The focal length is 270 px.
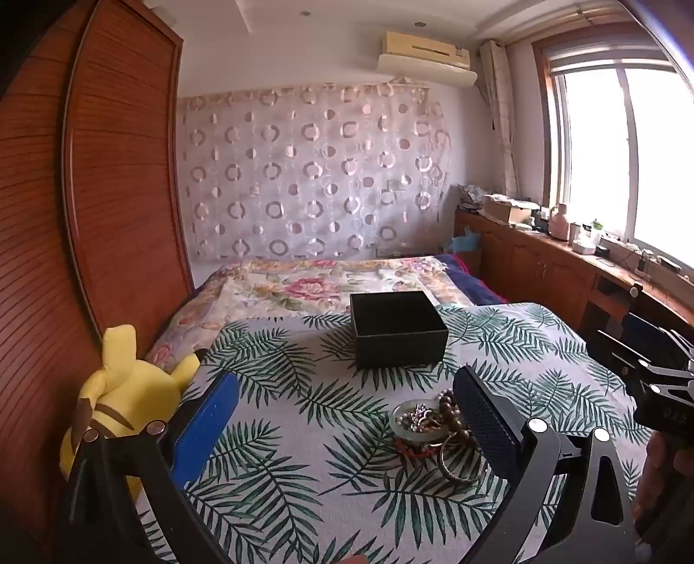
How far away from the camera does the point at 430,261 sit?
1581mm

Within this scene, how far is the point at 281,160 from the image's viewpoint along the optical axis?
188.2 cm

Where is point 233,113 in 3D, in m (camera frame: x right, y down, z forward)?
(-0.913, -1.467, 1.637)

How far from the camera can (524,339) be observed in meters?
0.391

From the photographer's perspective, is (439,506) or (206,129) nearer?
(439,506)

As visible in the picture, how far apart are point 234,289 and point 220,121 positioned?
1.528 m

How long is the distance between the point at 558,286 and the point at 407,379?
1412 millimetres

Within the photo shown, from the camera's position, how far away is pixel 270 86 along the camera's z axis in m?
1.599

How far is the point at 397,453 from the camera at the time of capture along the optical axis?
238mm

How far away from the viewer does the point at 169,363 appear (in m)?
0.656

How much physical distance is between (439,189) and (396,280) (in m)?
1.268

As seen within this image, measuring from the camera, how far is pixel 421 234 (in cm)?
227.9

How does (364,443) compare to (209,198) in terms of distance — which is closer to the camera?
(364,443)

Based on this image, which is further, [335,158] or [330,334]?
[335,158]

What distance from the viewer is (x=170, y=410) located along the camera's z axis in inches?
18.29

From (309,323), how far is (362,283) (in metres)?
0.883

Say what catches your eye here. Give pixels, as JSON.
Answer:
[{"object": "yellow plush toy", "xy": [126, 399]}, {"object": "wooden wardrobe", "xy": [87, 217]}]

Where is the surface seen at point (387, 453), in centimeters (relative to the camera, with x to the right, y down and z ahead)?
(4.2, 16.3, 23.8)
